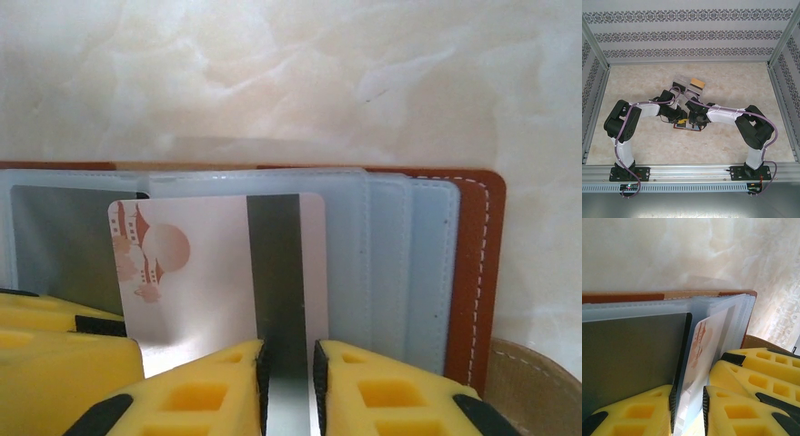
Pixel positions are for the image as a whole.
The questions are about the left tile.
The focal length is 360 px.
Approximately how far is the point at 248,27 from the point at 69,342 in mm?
84

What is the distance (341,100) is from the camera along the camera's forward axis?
8.6 centimetres

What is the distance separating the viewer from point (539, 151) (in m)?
0.08

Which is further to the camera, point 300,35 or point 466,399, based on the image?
point 300,35

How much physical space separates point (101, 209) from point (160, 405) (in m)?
0.06

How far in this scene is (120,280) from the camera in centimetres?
9.5

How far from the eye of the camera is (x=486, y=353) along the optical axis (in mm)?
83

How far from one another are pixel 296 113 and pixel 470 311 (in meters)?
0.06

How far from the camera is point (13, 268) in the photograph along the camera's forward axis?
114mm

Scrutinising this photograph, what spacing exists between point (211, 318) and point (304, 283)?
0.03m

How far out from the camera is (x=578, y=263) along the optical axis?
7.9cm

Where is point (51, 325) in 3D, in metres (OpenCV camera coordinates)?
(-0.062, 0.027, 0.091)

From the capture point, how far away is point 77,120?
10.6cm

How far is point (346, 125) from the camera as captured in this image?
0.09 meters

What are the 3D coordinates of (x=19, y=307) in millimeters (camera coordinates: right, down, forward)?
(-71, 22, 93)

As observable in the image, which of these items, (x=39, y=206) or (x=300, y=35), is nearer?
(x=300, y=35)

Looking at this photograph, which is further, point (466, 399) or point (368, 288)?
point (368, 288)

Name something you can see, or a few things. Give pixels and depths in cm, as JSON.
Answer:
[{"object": "white credit card", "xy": [200, 272], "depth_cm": 9.1}]
